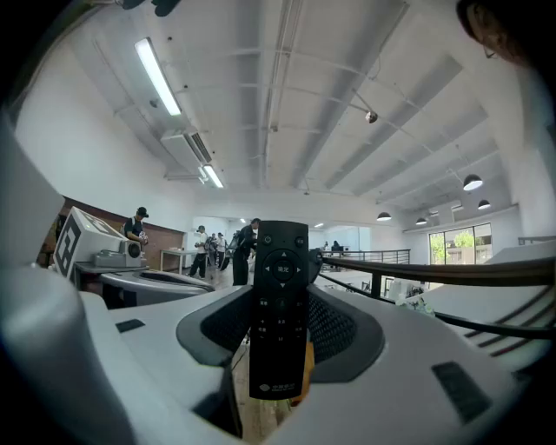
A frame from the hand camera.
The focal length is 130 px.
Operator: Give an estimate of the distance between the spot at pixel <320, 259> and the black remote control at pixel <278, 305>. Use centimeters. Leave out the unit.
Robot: 134.9
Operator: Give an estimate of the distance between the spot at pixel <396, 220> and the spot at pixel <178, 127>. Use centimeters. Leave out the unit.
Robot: 803.5
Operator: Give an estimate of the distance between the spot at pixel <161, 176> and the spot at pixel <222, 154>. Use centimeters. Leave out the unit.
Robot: 189.9
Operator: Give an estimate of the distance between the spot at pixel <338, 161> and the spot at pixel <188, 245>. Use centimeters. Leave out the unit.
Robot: 575.4
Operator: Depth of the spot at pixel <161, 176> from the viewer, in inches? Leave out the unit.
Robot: 112.1
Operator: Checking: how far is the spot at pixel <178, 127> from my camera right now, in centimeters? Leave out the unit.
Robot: 187.9
